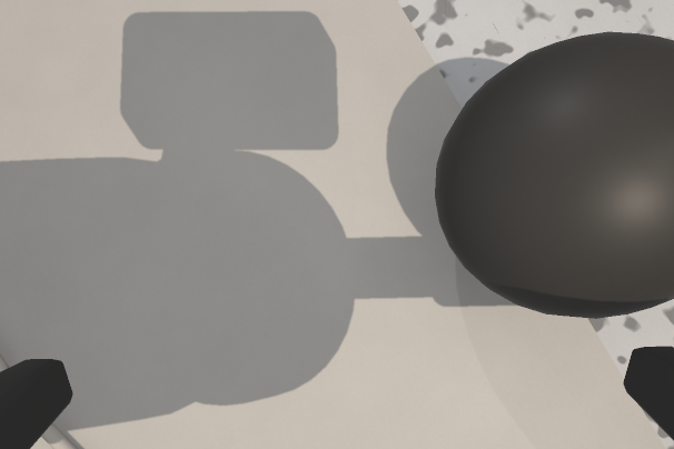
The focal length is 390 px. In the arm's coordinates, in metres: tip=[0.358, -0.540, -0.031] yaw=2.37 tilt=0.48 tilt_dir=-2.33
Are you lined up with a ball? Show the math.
Ball: at (575, 177)
Going straight down, the gripper lands at: (344, 341)
Gap right in the image ~ 0.043 m
Gap up in the image ~ 0.035 m
Image right, in the arm's axes = (cos(yaw), sin(yaw)) = (cos(2.37), sin(2.37)) = (-0.717, 0.697)
Image up, in the arm's axes = (-sin(yaw), cos(yaw)) = (-0.697, -0.717)
Move = gap right * image right + gap up * image up = 0.043 * (-0.717, 0.697) + 0.035 * (-0.697, -0.717) = (-0.055, 0.005) m
Target = tip + move = (0.358, -0.540) + (-0.055, 0.005) = (0.303, -0.535) m
Distance to move = sqrt((-0.055)**2 + 0.005**2) = 0.055 m
Lined up (within 0.02 m)? 0.055 >= 0.02, so no
